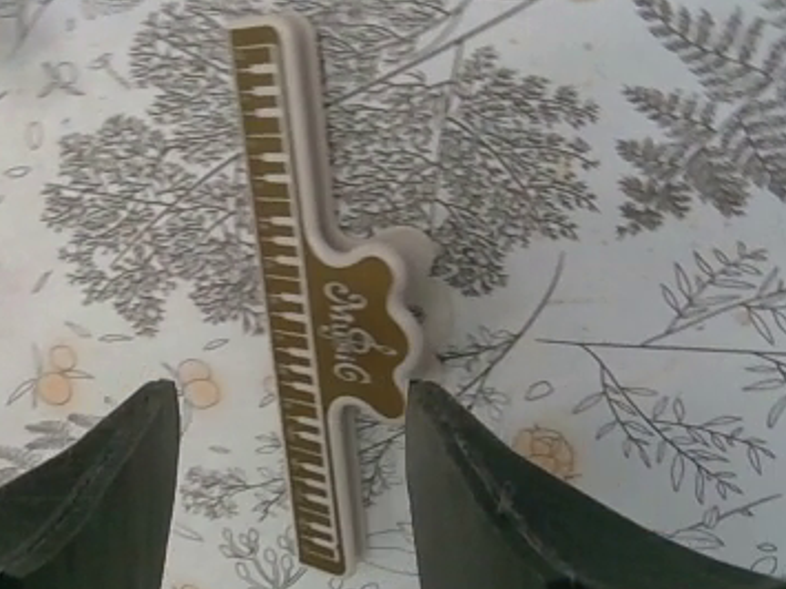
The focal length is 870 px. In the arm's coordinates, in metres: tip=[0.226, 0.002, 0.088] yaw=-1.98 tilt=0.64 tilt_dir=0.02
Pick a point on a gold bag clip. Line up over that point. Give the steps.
Gold bag clip: pixel (319, 350)
Where the gripper would land: (367, 304)
Error right in the picture ~ -0.014 m
Error up in the picture ~ -0.016 m
Picture right, in the arm's axes = (cos(yaw), sin(yaw)) = (cos(-1.98), sin(-1.98)) = (-0.398, -0.917)
Picture up, in the arm's axes = (-sin(yaw), cos(yaw)) = (0.917, -0.398)
Move = error right * picture right + error up * picture up = -0.014 * (-0.398, -0.917) + (-0.016) * (0.917, -0.398) = (-0.009, 0.019) m
Target = tip + move = (0.226, 0.002) + (-0.009, 0.019) = (0.217, 0.021) m
Distance to move = sqrt((-0.009)**2 + 0.019**2) = 0.021 m
Lined up before the move (within 0.02 m)? 0.021 >= 0.02, so no
